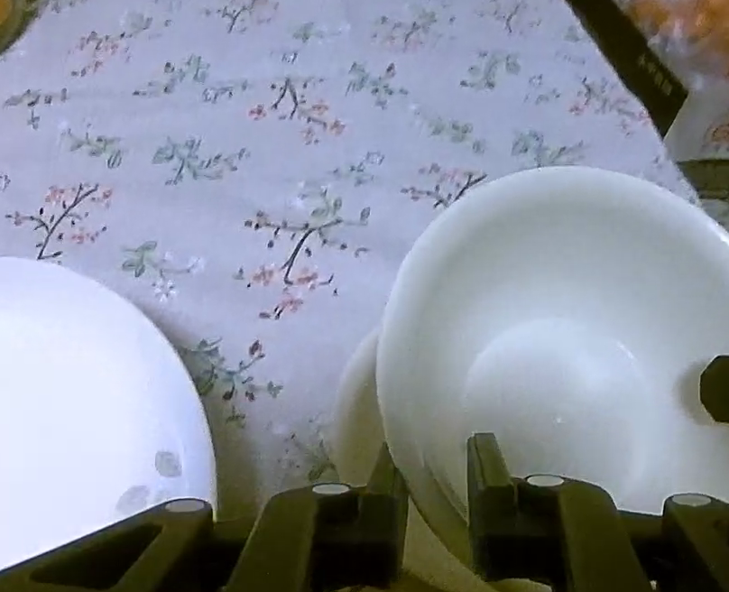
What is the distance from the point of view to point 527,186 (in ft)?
0.53

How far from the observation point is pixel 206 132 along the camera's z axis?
337mm

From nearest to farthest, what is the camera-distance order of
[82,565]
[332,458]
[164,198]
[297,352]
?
[82,565] → [332,458] → [297,352] → [164,198]

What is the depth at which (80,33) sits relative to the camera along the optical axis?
1.226 feet

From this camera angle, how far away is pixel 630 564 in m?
0.07

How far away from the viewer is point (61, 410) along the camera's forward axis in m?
0.22

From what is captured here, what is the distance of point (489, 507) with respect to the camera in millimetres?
105

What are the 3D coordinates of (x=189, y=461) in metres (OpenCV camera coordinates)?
(-0.054, 0.050, 0.195)

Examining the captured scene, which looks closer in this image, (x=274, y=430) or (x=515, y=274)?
(x=515, y=274)

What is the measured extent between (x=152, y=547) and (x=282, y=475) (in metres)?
0.16

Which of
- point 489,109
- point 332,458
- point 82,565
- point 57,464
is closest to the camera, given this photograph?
point 82,565

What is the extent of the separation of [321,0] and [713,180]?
534 millimetres

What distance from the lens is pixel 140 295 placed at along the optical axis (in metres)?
0.27

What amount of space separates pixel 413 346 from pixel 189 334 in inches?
5.56

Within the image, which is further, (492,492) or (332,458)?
(332,458)

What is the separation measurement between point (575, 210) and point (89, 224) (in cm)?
22.2

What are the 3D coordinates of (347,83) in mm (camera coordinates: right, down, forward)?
(-11, -123, 374)

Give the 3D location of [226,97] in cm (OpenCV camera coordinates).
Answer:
(-7.8, -11.0, 35.5)

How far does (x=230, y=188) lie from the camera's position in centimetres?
31.7

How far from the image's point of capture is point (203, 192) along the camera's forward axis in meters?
0.31

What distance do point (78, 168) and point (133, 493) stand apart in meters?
0.18

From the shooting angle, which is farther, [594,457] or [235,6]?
[235,6]

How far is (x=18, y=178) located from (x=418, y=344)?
247 millimetres
